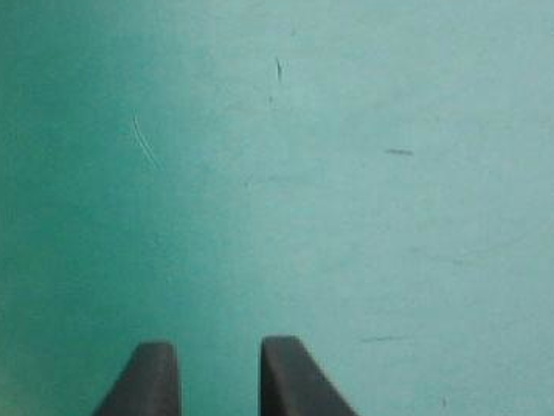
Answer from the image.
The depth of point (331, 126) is 26 cm.
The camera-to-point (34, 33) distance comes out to 27 cm.
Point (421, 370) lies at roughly 24 cm from the camera.
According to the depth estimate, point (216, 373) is 24 cm from the camera.
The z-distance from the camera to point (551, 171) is 26 cm.
